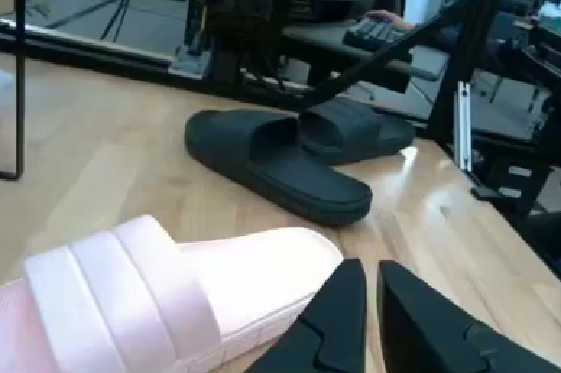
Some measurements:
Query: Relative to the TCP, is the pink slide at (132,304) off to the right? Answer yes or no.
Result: no
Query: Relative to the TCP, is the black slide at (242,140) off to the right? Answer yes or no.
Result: no
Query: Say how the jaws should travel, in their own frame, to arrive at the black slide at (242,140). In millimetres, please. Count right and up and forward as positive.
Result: -98, -55, 364
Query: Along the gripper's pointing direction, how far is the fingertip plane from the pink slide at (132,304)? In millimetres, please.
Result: 93
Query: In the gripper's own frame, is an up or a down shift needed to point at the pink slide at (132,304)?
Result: down
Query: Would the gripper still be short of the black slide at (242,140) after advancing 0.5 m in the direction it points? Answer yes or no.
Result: no
